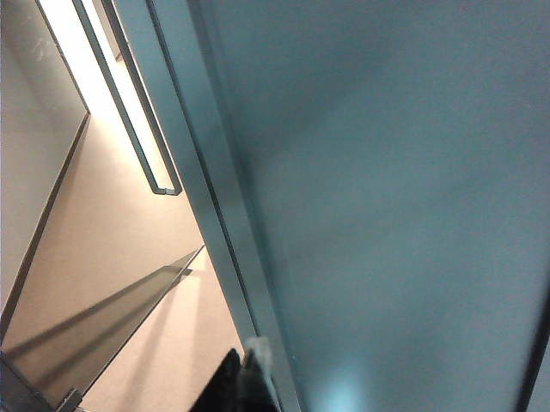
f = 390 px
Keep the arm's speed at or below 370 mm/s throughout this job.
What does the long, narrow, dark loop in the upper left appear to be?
A handle
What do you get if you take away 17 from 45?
28
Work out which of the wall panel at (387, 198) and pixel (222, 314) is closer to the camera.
wall panel at (387, 198)
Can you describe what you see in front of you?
A large blue-grey panel, tilted in the view, fills most of the right side, with a long dark handle-like bar along its left edge. To the left is a beige surface with shadows across it and a greyish panel, with bright light at the top. Dark fingertips of a gripper show at the bottom edge.
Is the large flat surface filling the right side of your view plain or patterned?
Plain, with no pattern
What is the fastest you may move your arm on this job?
370 mm/s
